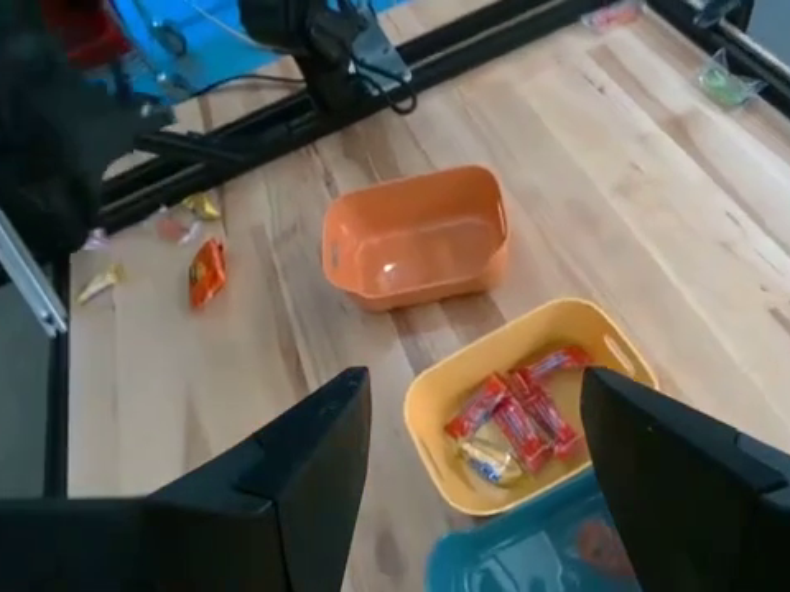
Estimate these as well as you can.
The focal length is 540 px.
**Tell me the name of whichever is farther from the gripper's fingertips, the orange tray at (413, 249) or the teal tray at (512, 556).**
orange tray

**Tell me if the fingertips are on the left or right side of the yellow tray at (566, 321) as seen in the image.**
left

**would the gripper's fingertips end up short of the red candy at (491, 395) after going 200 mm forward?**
yes

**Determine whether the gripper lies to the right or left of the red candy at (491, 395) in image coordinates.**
left

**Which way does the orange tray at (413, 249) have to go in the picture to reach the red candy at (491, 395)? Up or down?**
down

